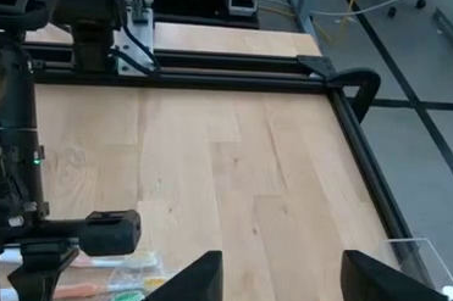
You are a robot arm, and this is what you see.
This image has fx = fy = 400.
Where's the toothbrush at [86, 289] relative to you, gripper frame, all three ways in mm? 164 mm left, 161 mm down, 230 mm forward
